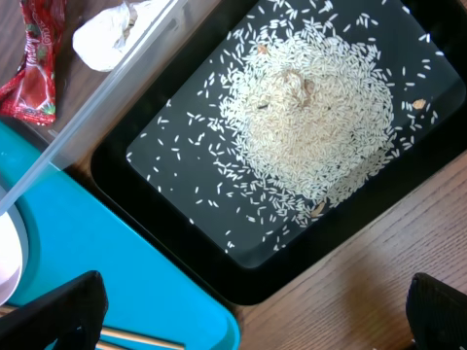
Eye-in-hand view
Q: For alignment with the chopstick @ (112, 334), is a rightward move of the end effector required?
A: No.
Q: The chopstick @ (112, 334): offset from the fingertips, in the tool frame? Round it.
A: 0.16 m left, 0.23 m down and 0.17 m forward.
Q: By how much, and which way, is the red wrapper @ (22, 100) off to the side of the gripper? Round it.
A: 0.20 m left.
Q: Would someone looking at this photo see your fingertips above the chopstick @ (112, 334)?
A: Yes.
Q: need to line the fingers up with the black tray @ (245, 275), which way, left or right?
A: Left.
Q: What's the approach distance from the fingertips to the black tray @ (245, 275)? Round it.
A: 0.17 m.
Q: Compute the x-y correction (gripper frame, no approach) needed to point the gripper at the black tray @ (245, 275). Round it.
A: 0.01 m left and 0.15 m down.
